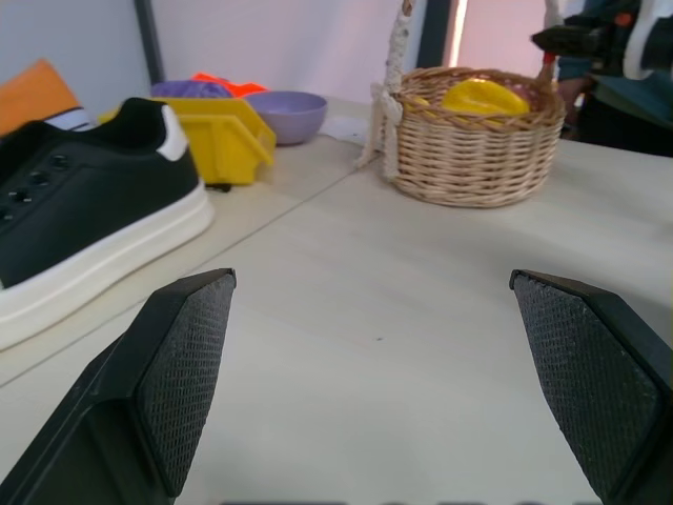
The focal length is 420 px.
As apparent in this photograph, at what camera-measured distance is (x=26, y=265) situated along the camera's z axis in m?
0.252

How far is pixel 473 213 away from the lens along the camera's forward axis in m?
0.420

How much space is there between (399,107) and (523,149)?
128mm

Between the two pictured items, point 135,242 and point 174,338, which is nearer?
point 174,338

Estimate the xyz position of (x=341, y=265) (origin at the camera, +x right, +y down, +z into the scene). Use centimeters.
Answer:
(0.4, 0.9, 33.9)

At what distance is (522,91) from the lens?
476 millimetres

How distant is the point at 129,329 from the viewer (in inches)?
2.66

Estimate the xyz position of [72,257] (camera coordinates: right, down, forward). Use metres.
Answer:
(-0.174, 0.002, 0.272)

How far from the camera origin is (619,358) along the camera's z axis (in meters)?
0.064

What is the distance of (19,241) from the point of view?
25.0cm

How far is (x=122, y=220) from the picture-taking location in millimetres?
300

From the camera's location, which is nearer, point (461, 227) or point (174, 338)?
point (174, 338)

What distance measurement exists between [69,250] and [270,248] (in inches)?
5.81

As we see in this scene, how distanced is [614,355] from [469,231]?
0.333 m

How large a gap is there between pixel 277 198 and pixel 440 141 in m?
0.175

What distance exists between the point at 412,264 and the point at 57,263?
252 mm

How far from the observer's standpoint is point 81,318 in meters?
0.277

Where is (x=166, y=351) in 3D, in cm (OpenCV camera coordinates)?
(-2.7, 1.5, 6.5)

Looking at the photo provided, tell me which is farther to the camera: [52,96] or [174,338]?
[52,96]

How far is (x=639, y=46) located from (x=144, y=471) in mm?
462

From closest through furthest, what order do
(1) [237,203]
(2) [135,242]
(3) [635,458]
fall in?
1. (3) [635,458]
2. (2) [135,242]
3. (1) [237,203]

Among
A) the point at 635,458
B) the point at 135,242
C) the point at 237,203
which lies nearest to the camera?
the point at 635,458

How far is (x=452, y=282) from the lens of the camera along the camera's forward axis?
0.319 m
